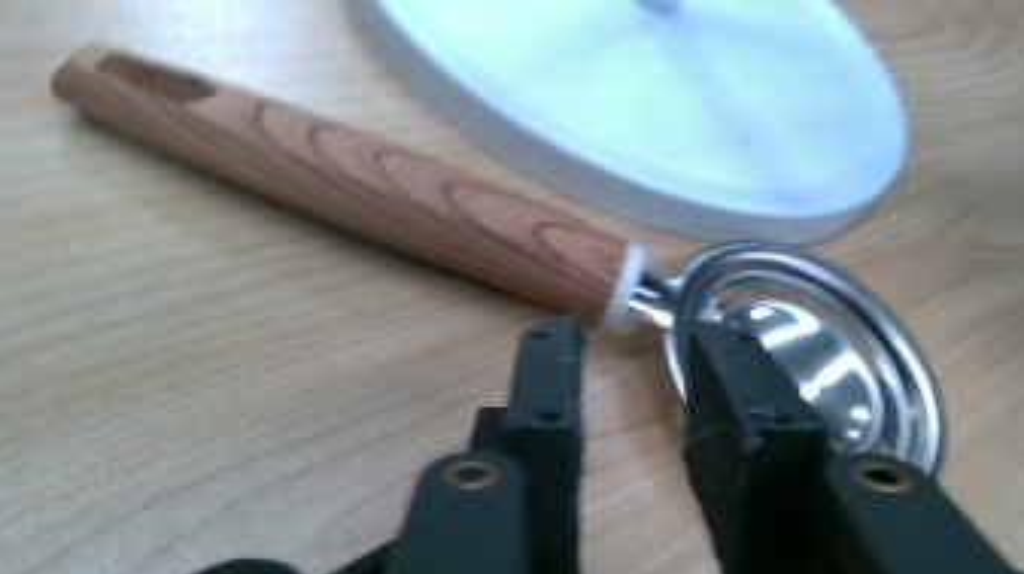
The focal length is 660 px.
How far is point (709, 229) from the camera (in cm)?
18.0
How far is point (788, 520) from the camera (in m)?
0.08
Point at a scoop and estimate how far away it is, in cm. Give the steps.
Position in the image: (387, 192)
Opposite edges: (59, 73), (935, 393)
Size in the image = sqrt((935 - 59)**2 + (393 - 73)**2) = 933 px
Real size ~ 19.7 cm
Depth = focal length * real size / size in the image = 660 * 19.7 / 933 = 13.9 cm
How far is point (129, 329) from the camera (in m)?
0.12
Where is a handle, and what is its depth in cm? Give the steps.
Position in the image: (320, 165)
Opposite edges: (65, 65), (630, 290)
Size in the image = sqrt((630 - 65)**2 + (290 - 65)**2) = 608 px
Real size ~ 11.7 cm
Depth = focal length * real size / size in the image = 660 * 11.7 / 608 = 12.7 cm
